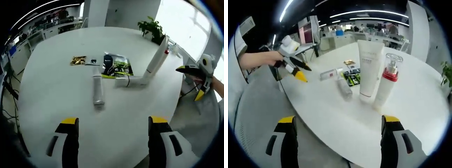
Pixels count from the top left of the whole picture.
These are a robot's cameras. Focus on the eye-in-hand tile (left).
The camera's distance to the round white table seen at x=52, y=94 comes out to 17.1 centimeters.
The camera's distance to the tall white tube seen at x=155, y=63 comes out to 22.4 centimeters.
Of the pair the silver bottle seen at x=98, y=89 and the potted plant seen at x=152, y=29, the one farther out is the potted plant.
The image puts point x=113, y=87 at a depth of 22.8 centimeters.
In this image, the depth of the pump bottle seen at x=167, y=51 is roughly 21.0 centimeters.
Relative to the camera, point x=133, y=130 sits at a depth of 15.6 centimeters.
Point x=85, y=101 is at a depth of 18.5 centimeters.
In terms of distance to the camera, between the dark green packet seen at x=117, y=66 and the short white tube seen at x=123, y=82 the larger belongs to the dark green packet.
